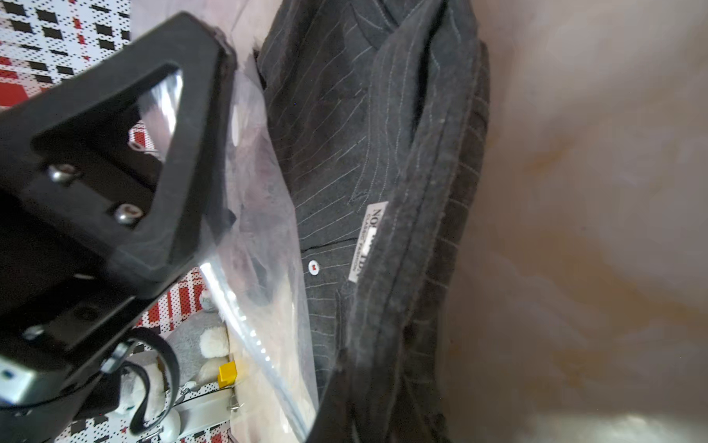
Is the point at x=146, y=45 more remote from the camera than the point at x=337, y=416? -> yes
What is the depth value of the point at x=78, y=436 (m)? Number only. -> 0.571
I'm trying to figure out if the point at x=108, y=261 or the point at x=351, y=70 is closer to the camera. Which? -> point at x=108, y=261
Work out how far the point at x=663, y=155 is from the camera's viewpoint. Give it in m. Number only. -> 0.080
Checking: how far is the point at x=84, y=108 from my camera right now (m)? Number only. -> 0.092
